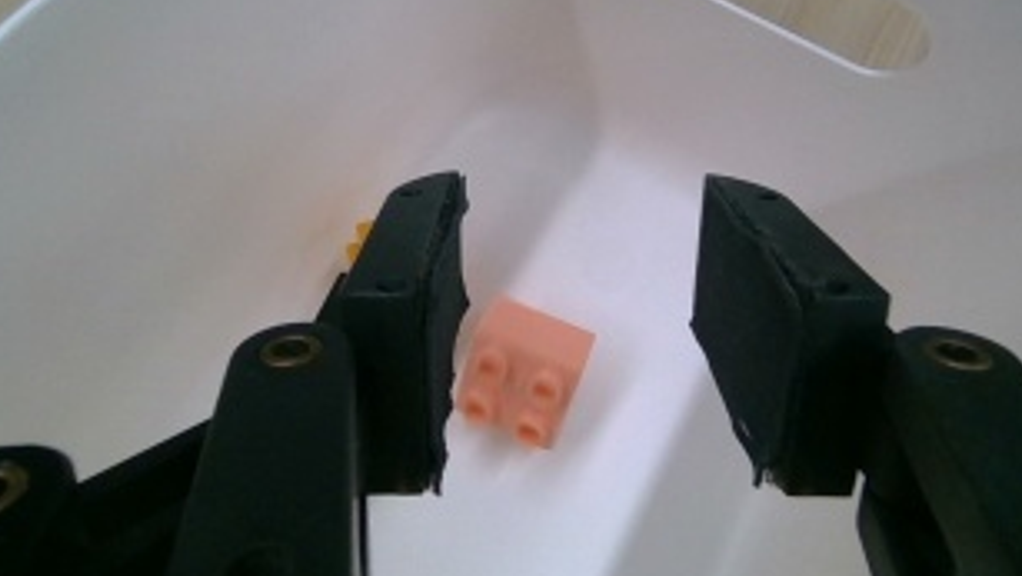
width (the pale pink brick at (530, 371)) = 3cm
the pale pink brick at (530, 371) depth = 21cm
